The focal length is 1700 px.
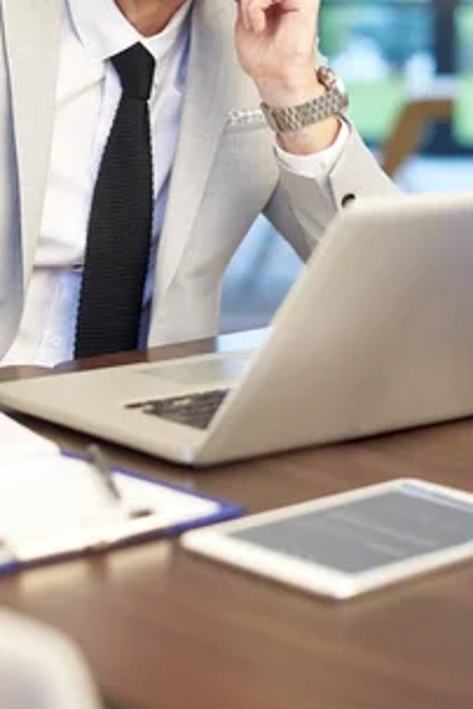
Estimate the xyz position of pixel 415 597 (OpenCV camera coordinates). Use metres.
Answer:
(0.10, 0.14, 1.01)

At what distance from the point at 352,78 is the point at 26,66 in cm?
1081

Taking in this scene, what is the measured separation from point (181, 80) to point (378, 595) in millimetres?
1160

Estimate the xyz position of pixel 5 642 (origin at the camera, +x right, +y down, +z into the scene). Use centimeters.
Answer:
(-8, 10, 57)

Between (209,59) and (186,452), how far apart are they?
0.87 meters

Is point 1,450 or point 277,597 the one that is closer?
point 277,597

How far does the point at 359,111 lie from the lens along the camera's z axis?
41.6ft

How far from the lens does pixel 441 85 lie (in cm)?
1078

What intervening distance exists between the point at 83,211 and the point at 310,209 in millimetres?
265

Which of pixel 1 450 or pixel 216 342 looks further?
pixel 216 342

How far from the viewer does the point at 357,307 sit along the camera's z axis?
120cm

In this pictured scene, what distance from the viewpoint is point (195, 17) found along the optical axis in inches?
81.3

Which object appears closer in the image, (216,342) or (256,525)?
(256,525)

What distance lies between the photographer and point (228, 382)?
153cm

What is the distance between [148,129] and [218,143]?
84 mm

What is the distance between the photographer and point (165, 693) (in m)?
0.85

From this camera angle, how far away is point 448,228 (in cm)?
120

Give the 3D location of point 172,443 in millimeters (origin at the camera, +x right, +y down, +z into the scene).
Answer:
(-48, 66, 1274)

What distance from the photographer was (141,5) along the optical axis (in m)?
2.00

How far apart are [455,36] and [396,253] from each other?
11509mm

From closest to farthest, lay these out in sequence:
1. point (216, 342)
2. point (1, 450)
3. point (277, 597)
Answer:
1. point (277, 597)
2. point (1, 450)
3. point (216, 342)

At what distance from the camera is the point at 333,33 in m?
12.5

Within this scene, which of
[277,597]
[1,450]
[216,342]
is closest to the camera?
[277,597]
